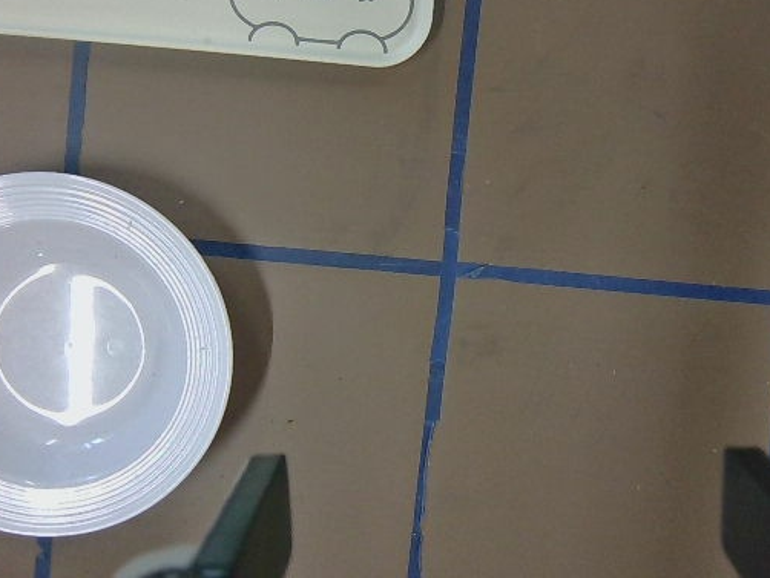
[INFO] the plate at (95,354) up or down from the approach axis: down
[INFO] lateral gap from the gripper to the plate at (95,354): 9.4 inches to the left
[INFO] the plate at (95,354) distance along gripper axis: 11.5 inches
